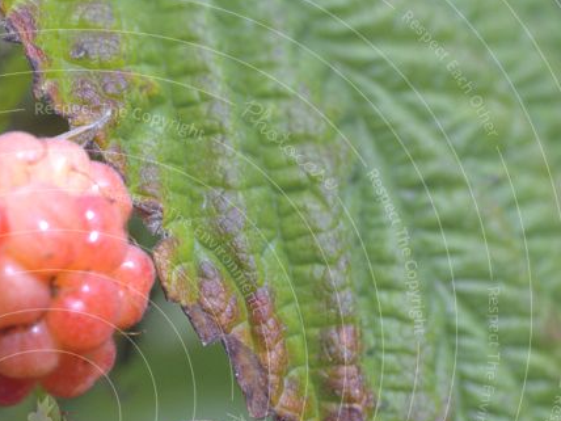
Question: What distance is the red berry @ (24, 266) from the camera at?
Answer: 0.107 meters.

